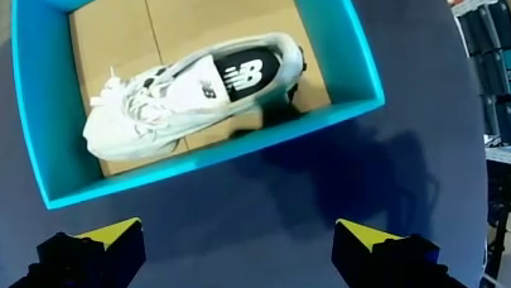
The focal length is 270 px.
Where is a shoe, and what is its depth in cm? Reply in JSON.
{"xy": [139, 116], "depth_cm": 27.6}
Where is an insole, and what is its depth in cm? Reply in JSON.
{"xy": [249, 70], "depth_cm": 31.3}
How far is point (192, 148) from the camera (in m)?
0.365
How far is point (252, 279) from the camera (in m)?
0.371
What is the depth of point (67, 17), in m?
0.355
